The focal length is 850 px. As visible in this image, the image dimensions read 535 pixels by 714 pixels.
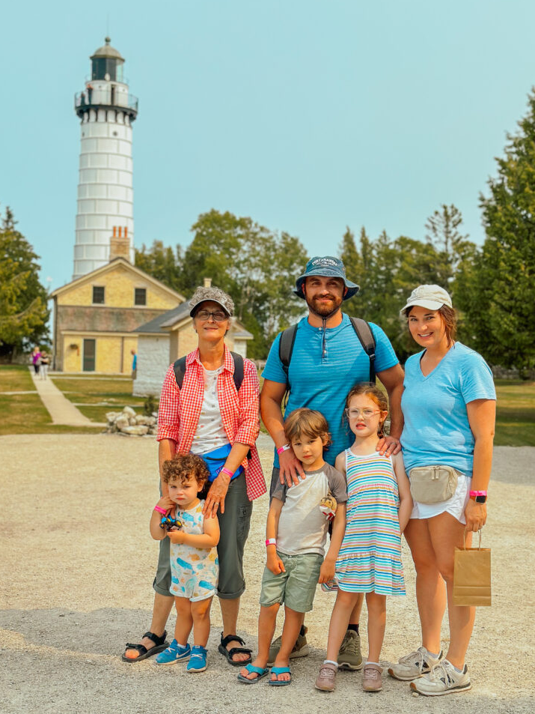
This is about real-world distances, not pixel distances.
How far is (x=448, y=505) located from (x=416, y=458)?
29 cm

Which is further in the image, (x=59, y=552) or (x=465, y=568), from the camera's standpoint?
(x=59, y=552)

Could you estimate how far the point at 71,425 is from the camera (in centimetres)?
1971

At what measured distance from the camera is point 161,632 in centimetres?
511

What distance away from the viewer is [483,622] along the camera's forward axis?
588 centimetres

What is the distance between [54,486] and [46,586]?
4966mm

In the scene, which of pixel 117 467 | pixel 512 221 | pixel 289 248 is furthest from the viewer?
pixel 289 248

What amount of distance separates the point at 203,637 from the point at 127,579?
219 cm

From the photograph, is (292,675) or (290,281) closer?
(292,675)

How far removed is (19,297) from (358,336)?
6840 cm

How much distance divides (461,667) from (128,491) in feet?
23.7

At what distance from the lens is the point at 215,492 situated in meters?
4.79

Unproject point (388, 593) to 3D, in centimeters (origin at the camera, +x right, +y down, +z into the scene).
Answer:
(64, 124, 444)

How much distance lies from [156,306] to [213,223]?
50.7 ft

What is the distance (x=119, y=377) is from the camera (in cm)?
5108

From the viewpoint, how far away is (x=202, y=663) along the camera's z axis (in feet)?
15.6

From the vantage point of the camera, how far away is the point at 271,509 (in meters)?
4.68

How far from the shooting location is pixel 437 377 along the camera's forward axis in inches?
179

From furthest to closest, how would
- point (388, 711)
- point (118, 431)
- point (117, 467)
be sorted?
point (118, 431)
point (117, 467)
point (388, 711)

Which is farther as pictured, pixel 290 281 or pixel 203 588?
pixel 290 281

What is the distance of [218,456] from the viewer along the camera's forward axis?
4924mm

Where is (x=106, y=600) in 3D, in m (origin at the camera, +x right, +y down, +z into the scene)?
(-1.19, 1.81, 6.26)

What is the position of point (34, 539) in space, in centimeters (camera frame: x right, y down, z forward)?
(-231, 181, 836)
